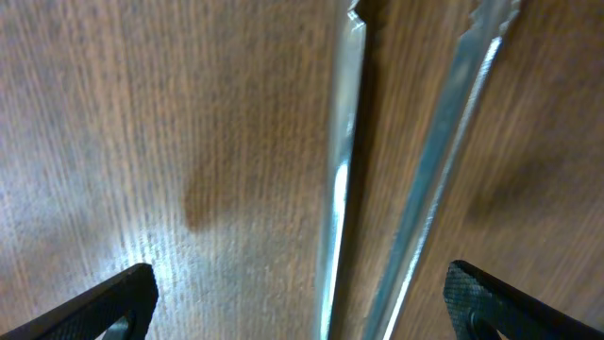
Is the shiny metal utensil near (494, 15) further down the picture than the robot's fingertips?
no

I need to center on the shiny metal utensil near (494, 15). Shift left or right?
right

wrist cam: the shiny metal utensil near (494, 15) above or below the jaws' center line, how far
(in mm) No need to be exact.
up by 74

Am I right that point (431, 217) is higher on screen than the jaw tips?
yes

